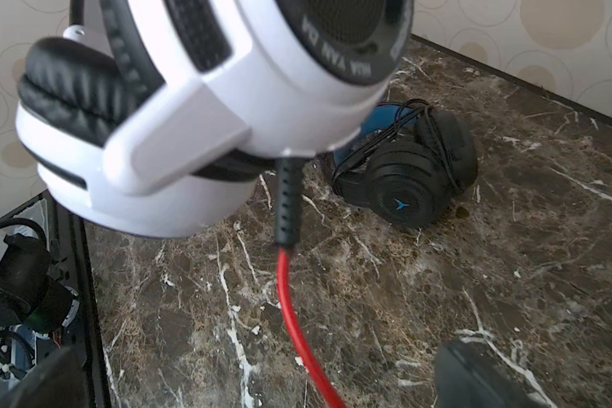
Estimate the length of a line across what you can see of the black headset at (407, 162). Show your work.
Physical size ≈ 15.1 cm
Edge pixels: (361, 207), (456, 117)
Apparent size = √((456 − 361)² + (207 − 117)²) = 131 px
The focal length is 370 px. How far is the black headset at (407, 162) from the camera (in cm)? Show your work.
Distance = focal length × physical size ÷ apparent size = 370 × 15.1 ÷ 131 = 42.6 cm
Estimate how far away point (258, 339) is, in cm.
43.2
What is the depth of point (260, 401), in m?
0.390
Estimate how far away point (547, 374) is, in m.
0.332
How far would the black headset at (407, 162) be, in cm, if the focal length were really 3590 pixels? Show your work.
Distance = focal length × physical size ÷ apparent size = 3590 × 15.1 ÷ 131 = 413.8 cm
